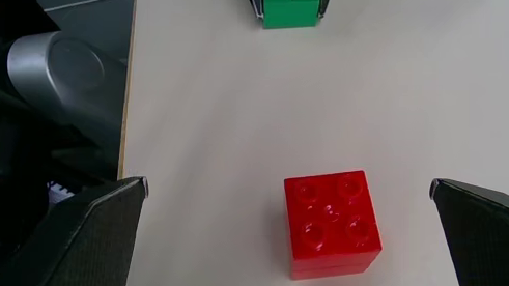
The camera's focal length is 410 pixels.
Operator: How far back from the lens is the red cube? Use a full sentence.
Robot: Along the camera's viewing axis, the red cube is 5.7in out.
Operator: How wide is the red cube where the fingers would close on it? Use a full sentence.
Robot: The red cube measures 1.2in across.
